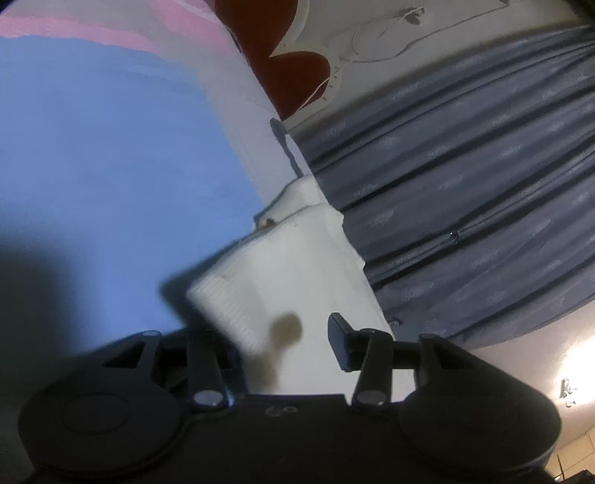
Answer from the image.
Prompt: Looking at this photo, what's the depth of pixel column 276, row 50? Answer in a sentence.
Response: The depth is 42.1 in.

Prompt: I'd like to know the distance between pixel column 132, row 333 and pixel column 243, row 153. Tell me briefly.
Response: Roughly 7.2 in.

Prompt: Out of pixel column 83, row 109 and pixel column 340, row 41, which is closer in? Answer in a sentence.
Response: I'd say pixel column 83, row 109.

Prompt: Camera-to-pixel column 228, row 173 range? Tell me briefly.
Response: Close to 7.6 in.

